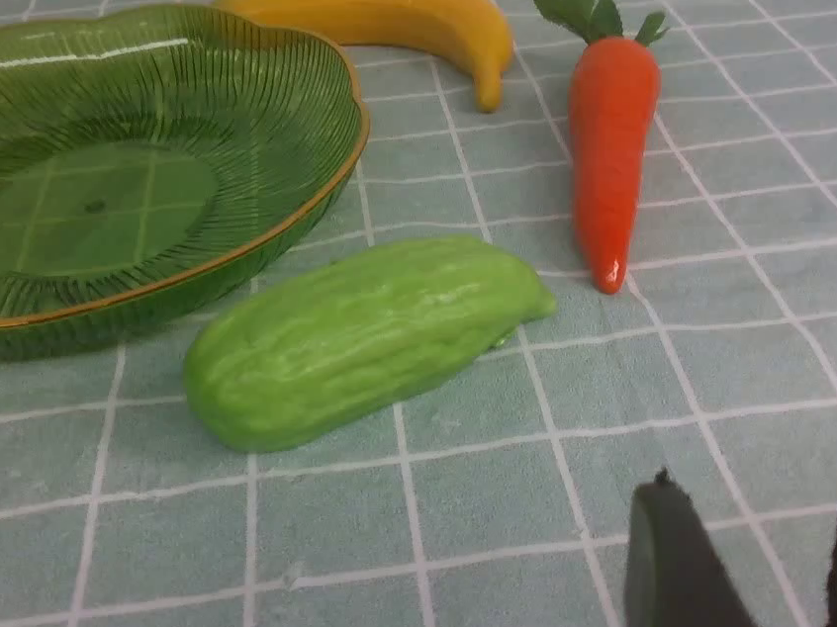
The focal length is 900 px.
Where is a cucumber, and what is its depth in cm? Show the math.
Location: (355, 334)
Edges: (190, 406), (525, 264)
Size in the image = sqrt((525 - 190)**2 + (406 - 264)**2) = 364 px
Physical size ~ 11.7 cm
Depth = focal length * physical size / size in the image = 900 * 11.7 / 364 = 28.9 cm
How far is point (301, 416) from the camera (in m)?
0.265
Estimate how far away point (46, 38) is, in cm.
44.9
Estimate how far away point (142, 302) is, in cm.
29.3
